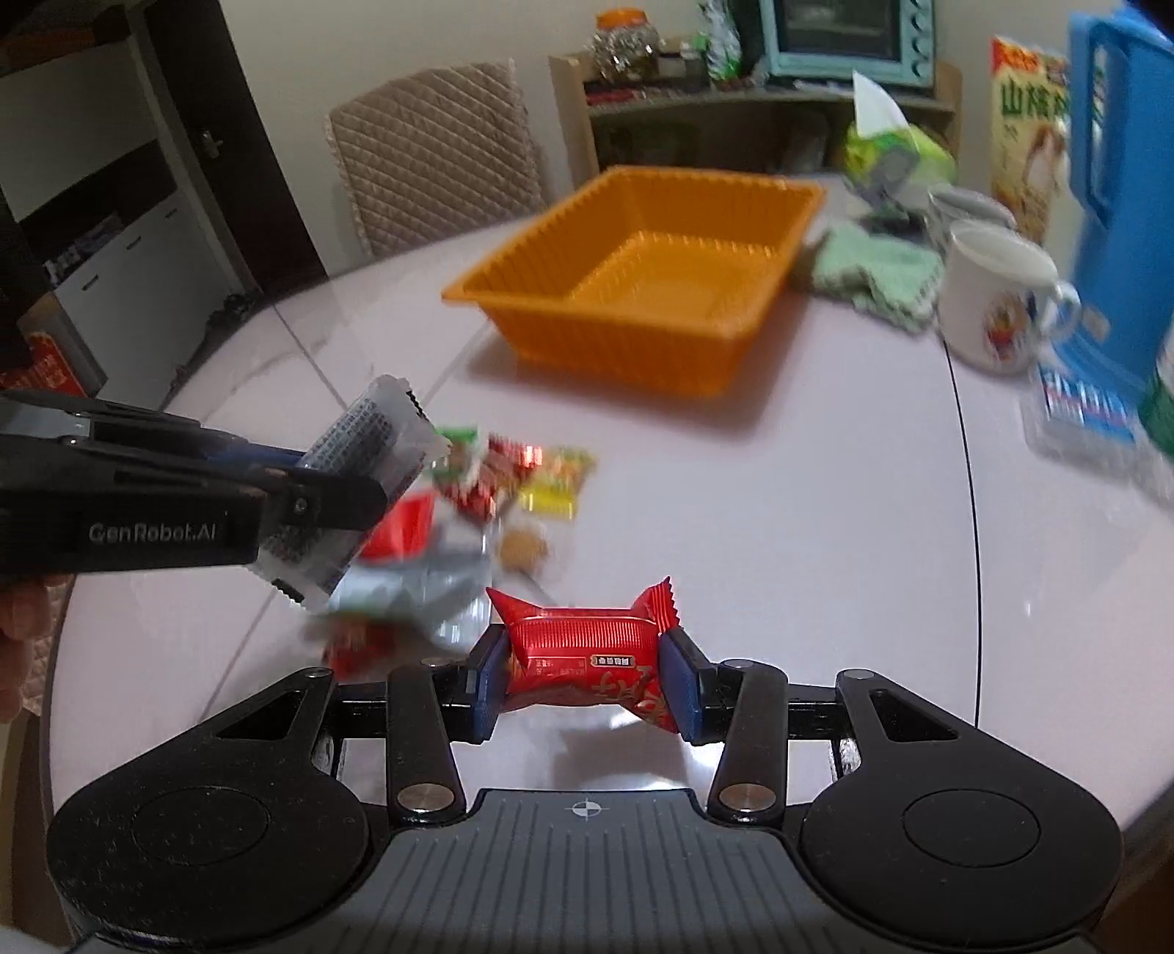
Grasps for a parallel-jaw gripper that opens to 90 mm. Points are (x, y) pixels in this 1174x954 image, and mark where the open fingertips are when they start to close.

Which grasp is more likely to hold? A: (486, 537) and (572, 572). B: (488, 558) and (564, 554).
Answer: A

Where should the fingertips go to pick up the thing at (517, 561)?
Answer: [[489, 538], [565, 577]]

